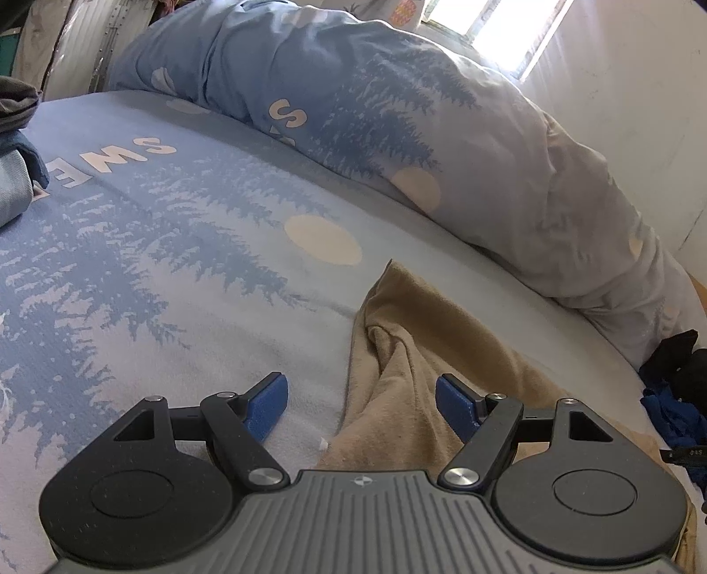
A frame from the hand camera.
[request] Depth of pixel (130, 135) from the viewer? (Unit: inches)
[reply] 10.5 inches.
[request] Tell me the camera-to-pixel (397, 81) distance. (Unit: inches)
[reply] 15.8 inches.
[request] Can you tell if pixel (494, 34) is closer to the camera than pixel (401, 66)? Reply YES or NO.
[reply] NO.
